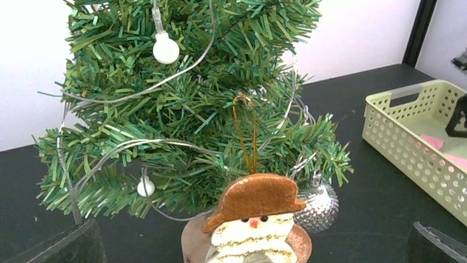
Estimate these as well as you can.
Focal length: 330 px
> Suppose a light puff of air blows the ornament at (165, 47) slightly toward the camera's right. Do the ornament and the tree end up closer together or further apart?
Closer together.
> Quick one, camera's view: which side of the ornament is farther from the gripper, left or right?
Left.
